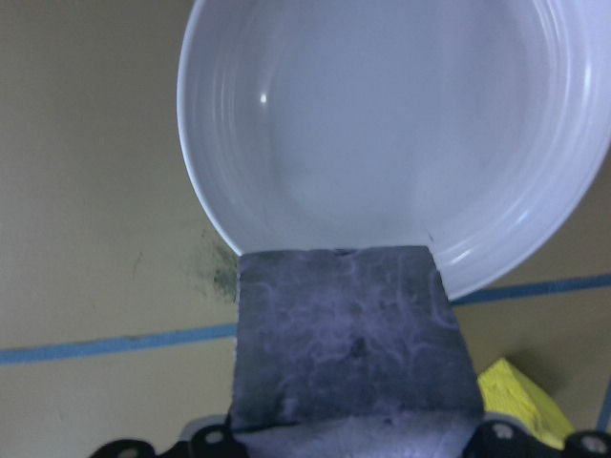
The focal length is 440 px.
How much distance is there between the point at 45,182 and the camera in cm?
21.9

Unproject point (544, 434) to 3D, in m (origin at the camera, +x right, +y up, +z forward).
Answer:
(0.132, -0.118, 0.248)

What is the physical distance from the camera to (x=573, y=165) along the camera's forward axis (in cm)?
22.1

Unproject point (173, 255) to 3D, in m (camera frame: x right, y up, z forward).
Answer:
(-0.076, -0.016, 0.243)

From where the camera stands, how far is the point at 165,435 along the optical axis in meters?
0.302

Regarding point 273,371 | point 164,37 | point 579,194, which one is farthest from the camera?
point 579,194

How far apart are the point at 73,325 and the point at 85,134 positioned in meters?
0.116

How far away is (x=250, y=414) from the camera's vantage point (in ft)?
0.336

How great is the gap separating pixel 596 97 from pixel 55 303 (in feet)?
0.986

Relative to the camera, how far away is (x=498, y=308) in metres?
0.281

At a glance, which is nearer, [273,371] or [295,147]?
[273,371]

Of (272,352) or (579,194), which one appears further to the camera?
(579,194)

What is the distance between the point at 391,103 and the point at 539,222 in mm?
101

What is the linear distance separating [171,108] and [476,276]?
0.180 m

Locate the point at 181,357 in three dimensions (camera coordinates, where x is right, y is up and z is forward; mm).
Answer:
(-80, -81, 274)

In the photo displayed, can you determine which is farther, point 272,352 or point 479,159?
point 479,159

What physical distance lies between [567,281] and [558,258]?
0.021m

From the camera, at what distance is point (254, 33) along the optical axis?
19.0 cm

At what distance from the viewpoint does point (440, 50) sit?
20.6 centimetres

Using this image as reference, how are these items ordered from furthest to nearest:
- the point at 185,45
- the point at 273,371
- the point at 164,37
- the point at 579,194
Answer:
1. the point at 579,194
2. the point at 164,37
3. the point at 185,45
4. the point at 273,371

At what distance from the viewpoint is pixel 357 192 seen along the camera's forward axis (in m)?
0.233

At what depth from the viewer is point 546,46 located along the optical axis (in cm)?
20.7

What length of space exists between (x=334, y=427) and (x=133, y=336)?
7.73 inches
